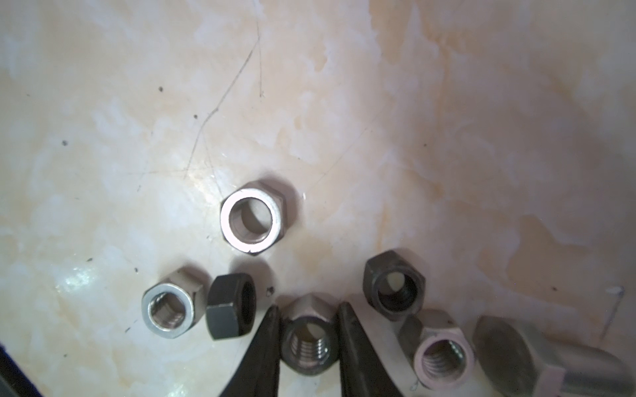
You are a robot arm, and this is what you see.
> If I'm looking through this camera, how far away is the silver hex nut seen at <308, 338>? Reply in plain English.
I'd say 94 mm.
> distance camera pixel <352, 122>
Reply in plain English.
Its depth is about 91 mm.
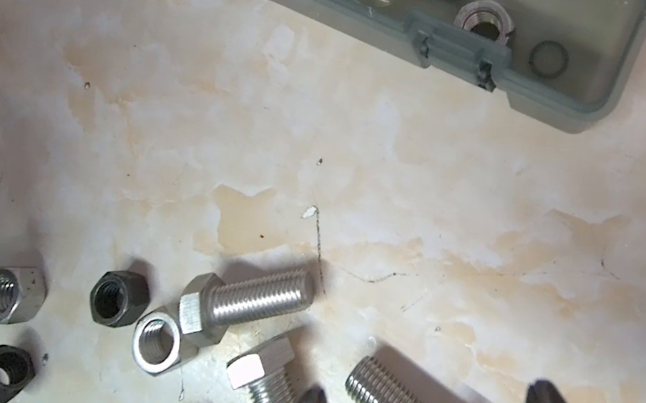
> If I'm looking through this camera, how far away is pixel <606, 335>? Reply in plain English.
I'd say 166 mm.
> distance camera pixel <33, 65>
Reply in plain English.
Its depth is about 296 mm.
